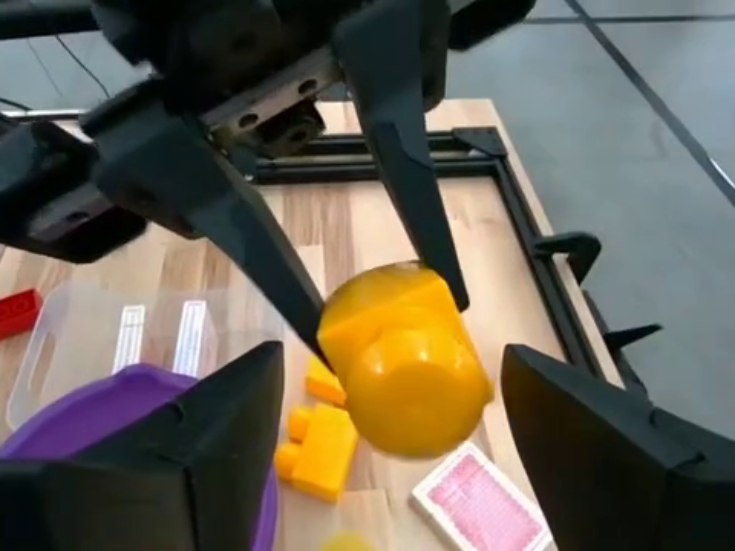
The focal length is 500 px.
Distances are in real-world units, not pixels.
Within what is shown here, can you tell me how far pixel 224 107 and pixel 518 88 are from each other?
2.504 meters

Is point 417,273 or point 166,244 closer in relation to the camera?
point 417,273

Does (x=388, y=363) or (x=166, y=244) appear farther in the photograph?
(x=166, y=244)

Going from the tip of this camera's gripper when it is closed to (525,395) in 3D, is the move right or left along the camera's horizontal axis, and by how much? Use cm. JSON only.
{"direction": "right", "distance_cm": 2.3}

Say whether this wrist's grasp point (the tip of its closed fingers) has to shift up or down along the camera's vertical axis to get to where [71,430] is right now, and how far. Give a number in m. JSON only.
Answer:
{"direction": "down", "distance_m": 0.077}

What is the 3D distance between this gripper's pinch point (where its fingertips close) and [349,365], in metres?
0.010

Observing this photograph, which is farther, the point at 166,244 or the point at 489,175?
the point at 489,175

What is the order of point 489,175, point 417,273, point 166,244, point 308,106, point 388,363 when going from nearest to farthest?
point 388,363 → point 417,273 → point 308,106 → point 166,244 → point 489,175

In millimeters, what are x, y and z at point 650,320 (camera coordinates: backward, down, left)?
(-1570, 141, -877)

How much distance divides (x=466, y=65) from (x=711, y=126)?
1131mm

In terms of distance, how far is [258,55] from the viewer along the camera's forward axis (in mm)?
136

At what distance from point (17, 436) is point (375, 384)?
0.937ft

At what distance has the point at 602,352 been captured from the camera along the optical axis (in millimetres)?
485

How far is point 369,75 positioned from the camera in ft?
0.405

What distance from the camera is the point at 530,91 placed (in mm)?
2365

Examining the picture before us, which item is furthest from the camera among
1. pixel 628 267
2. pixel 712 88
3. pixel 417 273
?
pixel 712 88

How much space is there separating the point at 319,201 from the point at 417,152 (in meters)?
0.493

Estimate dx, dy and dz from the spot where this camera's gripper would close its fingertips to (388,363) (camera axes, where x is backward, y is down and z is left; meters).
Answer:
(0.015, -0.002, 0.003)

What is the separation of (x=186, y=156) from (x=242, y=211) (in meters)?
0.020

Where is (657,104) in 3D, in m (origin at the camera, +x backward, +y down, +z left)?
(-2.347, -0.793, -1.346)

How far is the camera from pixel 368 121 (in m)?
0.127

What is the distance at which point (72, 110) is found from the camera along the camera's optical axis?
69.1 cm

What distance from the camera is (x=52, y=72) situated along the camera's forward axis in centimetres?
196.7

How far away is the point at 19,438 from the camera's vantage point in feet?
0.914

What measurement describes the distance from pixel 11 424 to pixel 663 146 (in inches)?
95.62

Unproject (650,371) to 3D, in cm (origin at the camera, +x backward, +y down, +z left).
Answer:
(-145.7, 27.6, -81.4)

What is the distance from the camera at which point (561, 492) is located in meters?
0.083
